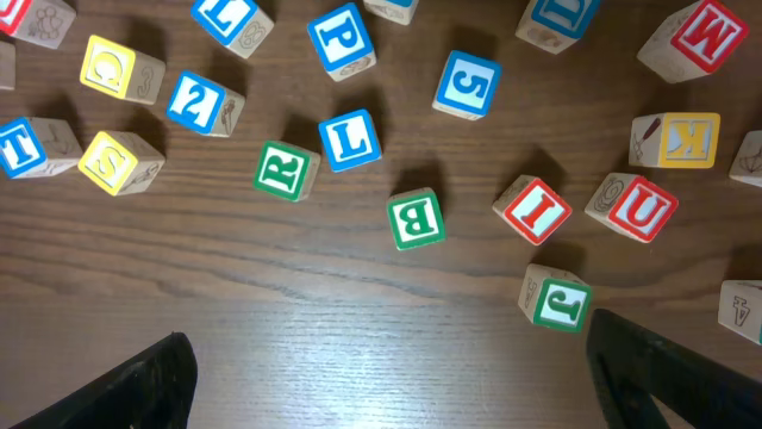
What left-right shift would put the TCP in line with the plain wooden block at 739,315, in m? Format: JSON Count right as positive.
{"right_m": 0.226}
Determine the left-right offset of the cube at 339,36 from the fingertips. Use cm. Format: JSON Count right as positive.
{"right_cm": -2.2}
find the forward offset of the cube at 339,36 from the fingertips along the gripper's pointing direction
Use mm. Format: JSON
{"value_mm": 166}
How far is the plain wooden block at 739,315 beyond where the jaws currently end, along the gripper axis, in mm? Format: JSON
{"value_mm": 121}
